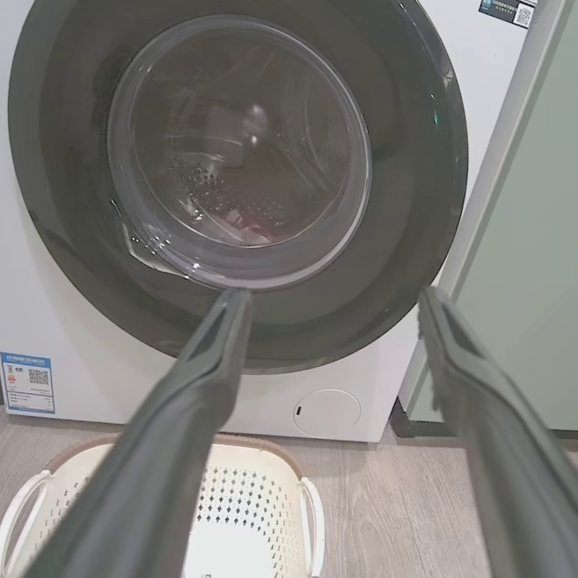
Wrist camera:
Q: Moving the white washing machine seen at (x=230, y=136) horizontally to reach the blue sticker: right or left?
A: Left.
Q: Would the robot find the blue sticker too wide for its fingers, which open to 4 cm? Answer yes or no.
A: Yes.
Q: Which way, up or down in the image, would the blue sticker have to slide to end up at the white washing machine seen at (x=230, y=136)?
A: Up.
